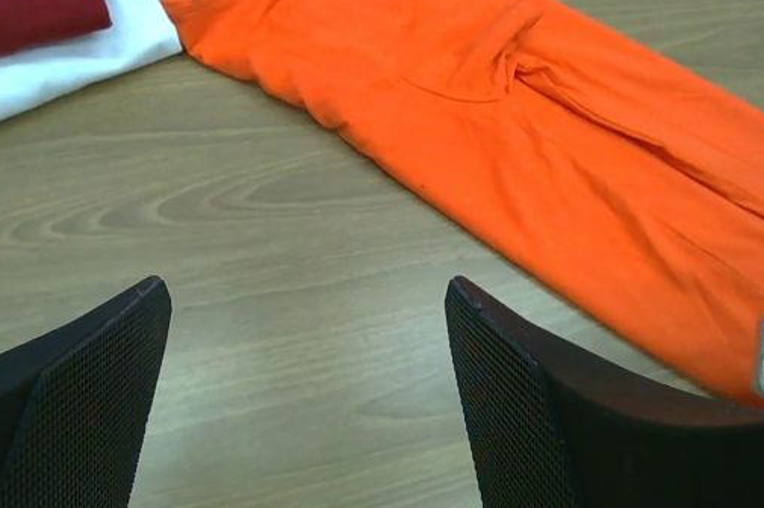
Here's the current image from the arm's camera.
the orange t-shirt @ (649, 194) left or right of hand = right
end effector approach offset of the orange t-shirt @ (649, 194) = 8 in
